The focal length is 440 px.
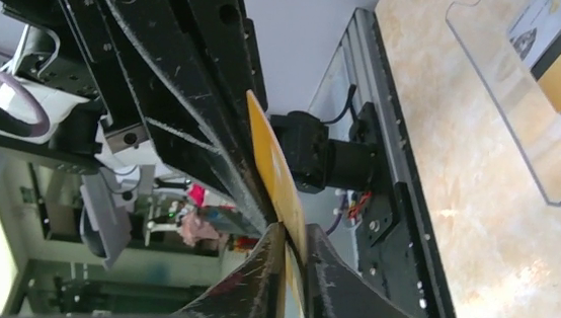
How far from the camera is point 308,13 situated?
2.478 ft

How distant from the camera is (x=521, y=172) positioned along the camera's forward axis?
1.058 feet

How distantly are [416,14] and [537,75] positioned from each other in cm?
24.7

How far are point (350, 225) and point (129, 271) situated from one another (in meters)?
4.533

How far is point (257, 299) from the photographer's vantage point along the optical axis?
83 mm

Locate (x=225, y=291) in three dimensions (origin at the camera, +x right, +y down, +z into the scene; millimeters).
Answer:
(-11, 27, 88)

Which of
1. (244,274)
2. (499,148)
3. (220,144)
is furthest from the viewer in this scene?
(499,148)

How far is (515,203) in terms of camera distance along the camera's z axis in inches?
12.73

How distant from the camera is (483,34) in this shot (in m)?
0.396

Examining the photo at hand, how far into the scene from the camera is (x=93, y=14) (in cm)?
17.0

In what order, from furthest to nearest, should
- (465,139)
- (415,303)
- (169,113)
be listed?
(415,303)
(465,139)
(169,113)

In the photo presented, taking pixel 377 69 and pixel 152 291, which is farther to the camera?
pixel 152 291

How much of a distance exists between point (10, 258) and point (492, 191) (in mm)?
5005

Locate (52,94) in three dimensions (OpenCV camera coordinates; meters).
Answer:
(-0.169, -0.048, 0.337)

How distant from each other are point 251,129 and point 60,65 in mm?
187

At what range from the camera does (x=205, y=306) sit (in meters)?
0.080

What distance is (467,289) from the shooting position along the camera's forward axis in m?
0.360

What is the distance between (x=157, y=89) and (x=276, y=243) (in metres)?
0.098

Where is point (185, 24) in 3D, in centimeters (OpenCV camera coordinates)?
(-3.5, -4.9, 16.5)

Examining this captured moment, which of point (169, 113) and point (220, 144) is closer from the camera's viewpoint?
point (220, 144)

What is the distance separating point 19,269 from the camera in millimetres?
4367

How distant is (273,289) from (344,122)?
2.094 ft

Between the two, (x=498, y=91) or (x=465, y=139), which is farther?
(x=465, y=139)
